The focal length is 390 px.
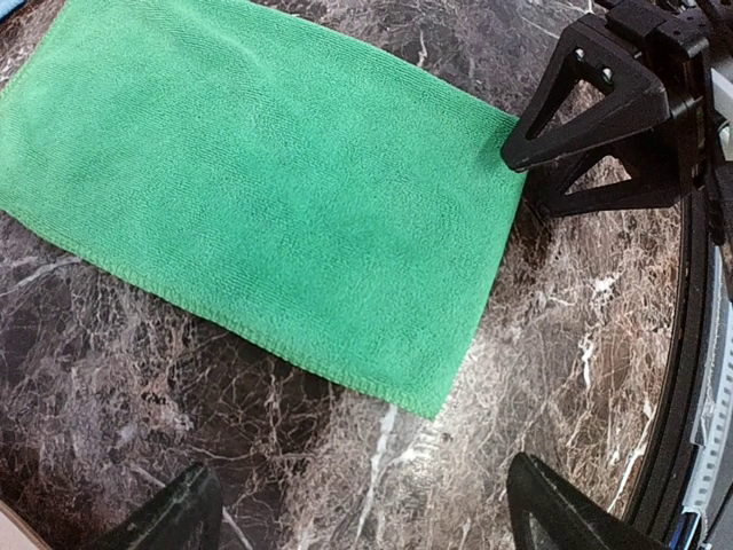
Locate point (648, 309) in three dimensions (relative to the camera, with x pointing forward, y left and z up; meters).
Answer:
(0.212, -0.195, -0.022)

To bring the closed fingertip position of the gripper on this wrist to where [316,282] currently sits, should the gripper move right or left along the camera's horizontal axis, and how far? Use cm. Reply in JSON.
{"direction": "left", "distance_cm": 1.8}

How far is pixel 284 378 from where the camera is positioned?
0.164 meters

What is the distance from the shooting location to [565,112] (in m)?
0.222

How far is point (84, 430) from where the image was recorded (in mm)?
140

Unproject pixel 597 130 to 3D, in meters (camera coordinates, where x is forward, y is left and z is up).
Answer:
(0.129, -0.096, 0.058)

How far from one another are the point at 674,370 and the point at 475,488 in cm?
17.5

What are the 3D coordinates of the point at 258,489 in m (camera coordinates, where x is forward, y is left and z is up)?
(0.153, 0.044, -0.094)

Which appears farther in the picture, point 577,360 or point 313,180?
point 577,360

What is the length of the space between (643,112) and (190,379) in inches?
8.48

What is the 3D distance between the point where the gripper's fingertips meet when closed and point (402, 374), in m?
0.064

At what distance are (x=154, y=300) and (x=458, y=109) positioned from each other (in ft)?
0.552

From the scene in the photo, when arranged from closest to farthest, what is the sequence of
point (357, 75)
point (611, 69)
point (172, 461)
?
point (611, 69), point (172, 461), point (357, 75)

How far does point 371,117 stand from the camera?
17.4 cm

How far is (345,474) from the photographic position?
161 mm

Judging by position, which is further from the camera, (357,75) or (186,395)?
(357,75)

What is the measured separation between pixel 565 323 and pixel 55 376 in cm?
26.2

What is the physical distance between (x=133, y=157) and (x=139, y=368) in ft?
0.305

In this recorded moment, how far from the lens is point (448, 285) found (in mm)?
164

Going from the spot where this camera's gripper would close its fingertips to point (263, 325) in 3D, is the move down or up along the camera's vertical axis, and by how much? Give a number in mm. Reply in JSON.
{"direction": "up", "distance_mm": 35}

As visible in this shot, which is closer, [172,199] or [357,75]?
[172,199]

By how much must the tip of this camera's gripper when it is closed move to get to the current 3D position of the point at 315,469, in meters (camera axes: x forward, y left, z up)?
(0.067, 0.021, -0.031)

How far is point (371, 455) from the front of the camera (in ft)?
0.542

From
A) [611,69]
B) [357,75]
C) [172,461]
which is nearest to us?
[611,69]

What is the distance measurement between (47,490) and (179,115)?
7.61 inches

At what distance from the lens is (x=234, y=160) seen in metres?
0.157

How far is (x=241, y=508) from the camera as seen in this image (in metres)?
0.150
